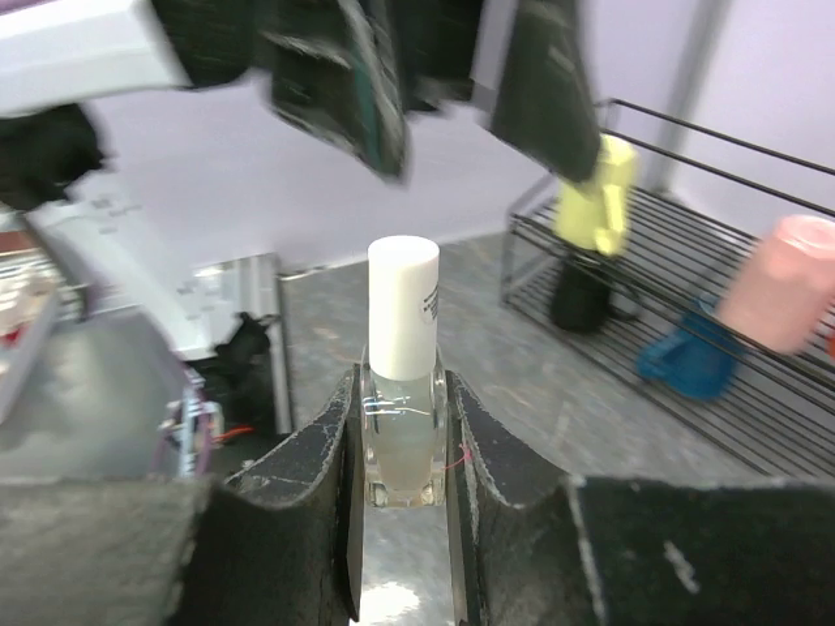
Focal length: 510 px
[request] Scanning the image like a line of Arabic text, which would you come to first, the white cap at (x=401, y=261) or the blue mug at (x=697, y=357)?
[reply] the blue mug
[request] First claim: the white cap at (x=401, y=261) is nearer the camera than the black mug at (x=581, y=307). Second claim: the black mug at (x=581, y=307) is nearer the camera than the white cap at (x=401, y=261). Which is true, the second claim or the first claim?
[reply] the first claim
[request] If you covered the left half of this photo with your hand, would most of the blue mug at (x=697, y=357) still be visible?
[reply] yes
[request] Is a rightward move in the image the correct choice for getting from the black mug at (x=581, y=307) to the bottle at (x=405, y=374)?
[reply] no
[request] Viewed upside down, would the white cap at (x=401, y=261) look higher in the photo than the blue mug at (x=697, y=357)?
[reply] no
